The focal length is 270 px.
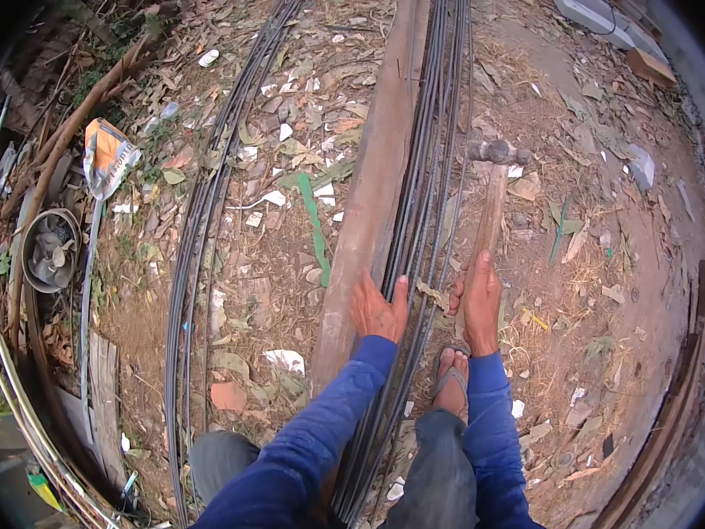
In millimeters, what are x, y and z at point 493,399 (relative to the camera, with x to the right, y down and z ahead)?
(206, 194, 320)

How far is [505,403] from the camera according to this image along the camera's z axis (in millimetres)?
307

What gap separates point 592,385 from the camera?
517 millimetres

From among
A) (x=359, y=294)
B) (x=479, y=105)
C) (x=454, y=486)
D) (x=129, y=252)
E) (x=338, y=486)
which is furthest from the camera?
(x=129, y=252)

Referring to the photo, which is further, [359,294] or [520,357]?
[520,357]

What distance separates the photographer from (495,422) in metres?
0.300

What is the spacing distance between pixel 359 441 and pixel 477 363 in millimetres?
407

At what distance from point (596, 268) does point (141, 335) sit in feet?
4.718

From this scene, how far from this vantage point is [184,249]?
68.7cm

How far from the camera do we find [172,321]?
0.668m

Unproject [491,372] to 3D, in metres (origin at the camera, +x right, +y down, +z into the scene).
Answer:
(0.206, 0.157, 0.338)

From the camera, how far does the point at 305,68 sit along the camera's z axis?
69.1 cm

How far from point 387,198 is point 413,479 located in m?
0.537

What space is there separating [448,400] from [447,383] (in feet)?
0.145

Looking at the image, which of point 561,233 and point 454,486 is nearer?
point 454,486

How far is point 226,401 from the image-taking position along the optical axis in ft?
2.148

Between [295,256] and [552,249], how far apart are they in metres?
0.694

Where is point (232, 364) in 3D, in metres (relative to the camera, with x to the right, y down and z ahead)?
(-0.337, 0.275, 0.670)

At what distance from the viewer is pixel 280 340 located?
663mm

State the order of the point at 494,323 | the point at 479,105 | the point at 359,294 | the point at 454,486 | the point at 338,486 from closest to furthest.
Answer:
the point at 454,486, the point at 494,323, the point at 359,294, the point at 338,486, the point at 479,105

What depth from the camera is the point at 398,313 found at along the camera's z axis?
0.450 m

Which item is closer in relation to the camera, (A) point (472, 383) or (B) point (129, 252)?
(A) point (472, 383)

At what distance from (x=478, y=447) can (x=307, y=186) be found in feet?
2.238
